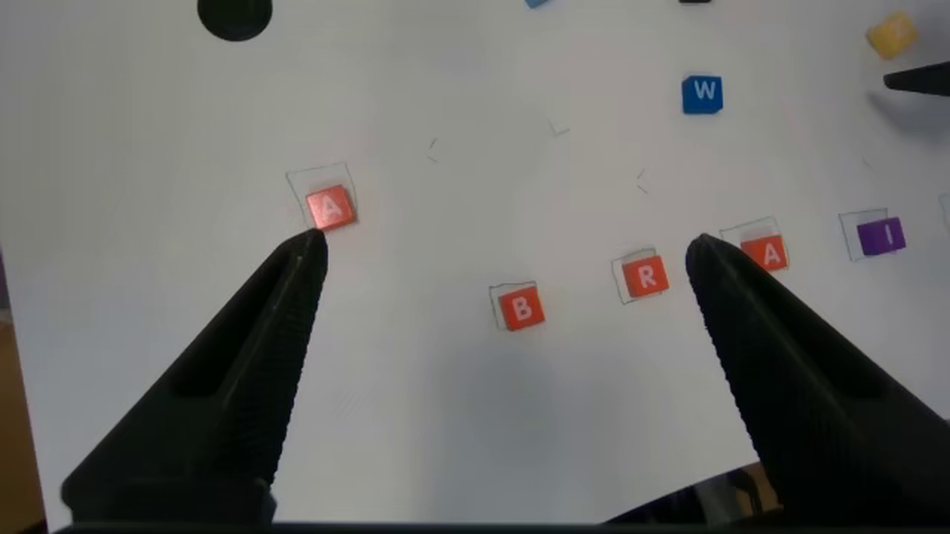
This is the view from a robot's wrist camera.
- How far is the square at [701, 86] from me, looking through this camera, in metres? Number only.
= 0.419
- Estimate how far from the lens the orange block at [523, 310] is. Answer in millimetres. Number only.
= 388
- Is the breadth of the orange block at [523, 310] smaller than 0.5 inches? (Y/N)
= N
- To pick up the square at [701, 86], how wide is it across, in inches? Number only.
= 1.3
